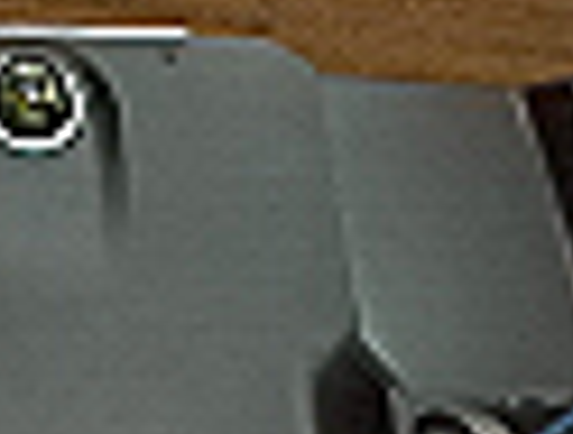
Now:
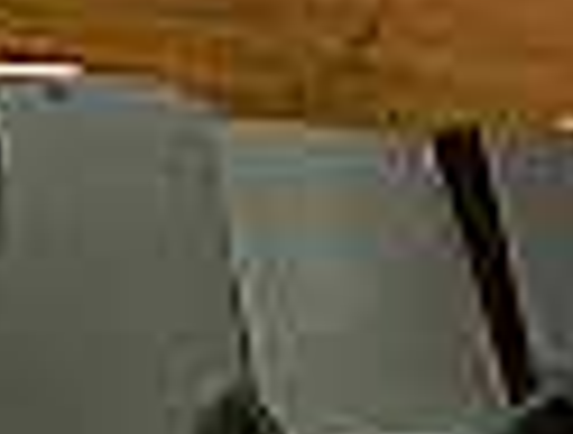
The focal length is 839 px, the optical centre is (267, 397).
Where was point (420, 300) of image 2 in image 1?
[517, 255]
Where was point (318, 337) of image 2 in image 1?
[420, 292]
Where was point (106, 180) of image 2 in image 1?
[219, 138]
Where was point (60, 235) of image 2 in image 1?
[177, 193]
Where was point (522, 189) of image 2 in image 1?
out of view
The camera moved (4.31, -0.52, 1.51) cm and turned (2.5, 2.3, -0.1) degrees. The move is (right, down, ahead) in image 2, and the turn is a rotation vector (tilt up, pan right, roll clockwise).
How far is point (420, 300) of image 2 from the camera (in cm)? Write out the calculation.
Same point in image 1: (517, 255)
Lens distortion: small
Corrected for the turn = (517, 255) rotated by (-2.5, -2.3, 0.1) degrees = (479, 294)
Parallax in x = 479 - 420 = 59 px
Pixels from centre = 479 - 267 = 212 px
Depth = (focal length * move right - pixels from centre * move ahead) / parallax = (839 * 4.31 - 212 * 1.51) / 59 = (3616.09 - 320.12) / 59 = 3295.97 / 59 = 55.9 cm
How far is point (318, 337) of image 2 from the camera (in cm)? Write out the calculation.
Same point in image 1: (420, 292)
Lens distortion: small
Corrected for the turn = (420, 292) rotated by (-2.5, -2.3, 0.1) degrees = (385, 330)
Parallax in x = 385 - 318 = 67 px
Pixels from centre = 385 - 267 = 118 px
Depth = (focal length * move right - pixels from centre * move ahead) / parallax = (839 * 4.31 - 118 * 1.51) / 67 = (3616.09 - 178.18) / 67 = 3437.91 / 67 = 51.3 cm
